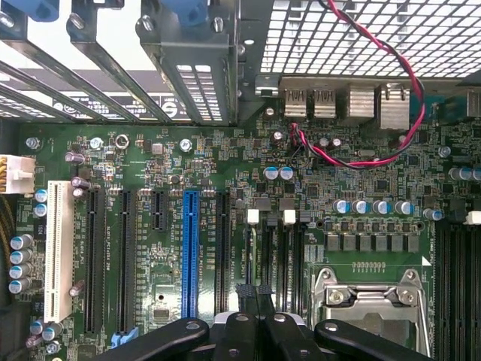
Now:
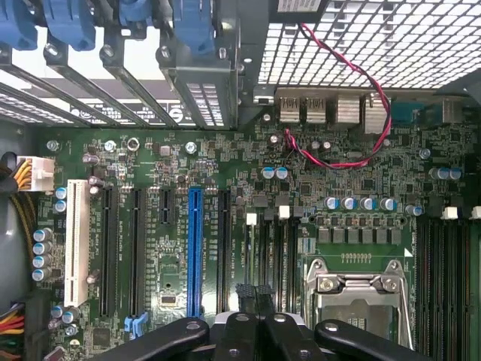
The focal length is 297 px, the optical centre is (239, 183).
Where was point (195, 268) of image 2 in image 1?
[190, 278]
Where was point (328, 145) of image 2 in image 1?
[338, 142]
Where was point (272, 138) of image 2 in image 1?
[276, 134]
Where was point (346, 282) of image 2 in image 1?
[357, 294]
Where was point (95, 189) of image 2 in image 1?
[79, 192]
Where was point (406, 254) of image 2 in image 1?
[424, 263]
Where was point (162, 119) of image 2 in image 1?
[154, 114]
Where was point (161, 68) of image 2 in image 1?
[143, 46]
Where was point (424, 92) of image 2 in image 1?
[447, 81]
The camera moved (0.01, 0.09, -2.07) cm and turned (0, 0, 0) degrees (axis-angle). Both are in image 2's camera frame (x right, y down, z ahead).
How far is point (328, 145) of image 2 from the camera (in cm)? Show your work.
Same point in image 1: (338, 142)
Lens distortion: small
With the camera's turn undone = (338, 142) rotated by (0, 0, 0) degrees = (338, 142)
Disparity in x = 338 - 328 = 10 px
Pixels from centre = 338 - 239 = 99 px
Depth = (focal length * move right - pixels from centre * move ahead) / disparity = (297 * 0.01 - 99 * (-2.07)) / 10 = (2.97 - (-204.93)) / 10 = 207.9 / 10 = 20.8 cm
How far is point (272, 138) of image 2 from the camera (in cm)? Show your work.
Same point in image 1: (276, 134)
Lens distortion: small
With the camera's turn undone = (276, 134) rotated by (0, 0, 0) degrees = (276, 134)
Disparity in x = 276 - 272 = 4 px, too small to triangulate
Estimated depth ~ 20.4 cm
